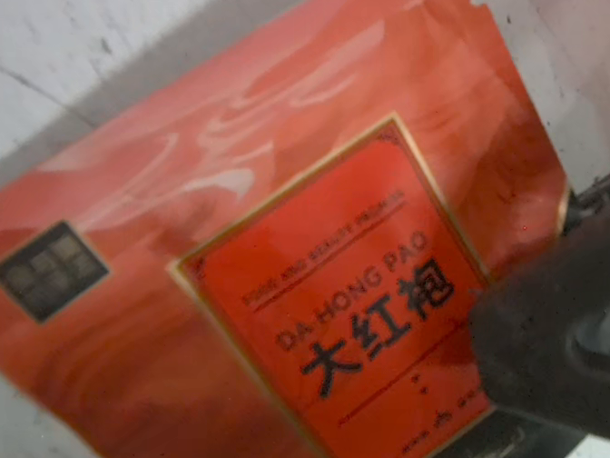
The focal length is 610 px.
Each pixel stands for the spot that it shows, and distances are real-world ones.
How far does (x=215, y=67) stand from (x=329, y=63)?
0.054ft

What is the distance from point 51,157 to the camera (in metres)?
0.093

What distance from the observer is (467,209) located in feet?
0.345

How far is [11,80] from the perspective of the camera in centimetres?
9.2

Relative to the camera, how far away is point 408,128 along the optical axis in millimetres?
101

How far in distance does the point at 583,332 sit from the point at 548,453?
1.79 inches

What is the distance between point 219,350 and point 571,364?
51mm

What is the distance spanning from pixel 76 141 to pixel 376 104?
0.041 meters

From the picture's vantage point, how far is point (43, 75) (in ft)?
0.305

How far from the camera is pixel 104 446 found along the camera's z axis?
0.097 meters

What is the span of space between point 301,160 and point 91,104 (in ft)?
0.092

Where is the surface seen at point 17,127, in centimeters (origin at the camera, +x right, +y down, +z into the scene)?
(-3.4, -1.2, 9.3)

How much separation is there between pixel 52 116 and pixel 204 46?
21 millimetres

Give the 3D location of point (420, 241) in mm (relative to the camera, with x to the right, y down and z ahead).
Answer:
(20, 2, 104)

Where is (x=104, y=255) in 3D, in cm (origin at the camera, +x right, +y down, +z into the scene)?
(-2.4, 0.3, 9.4)

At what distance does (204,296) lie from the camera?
0.097 metres

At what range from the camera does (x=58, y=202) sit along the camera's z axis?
9.2 centimetres

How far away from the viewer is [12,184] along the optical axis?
0.091 meters
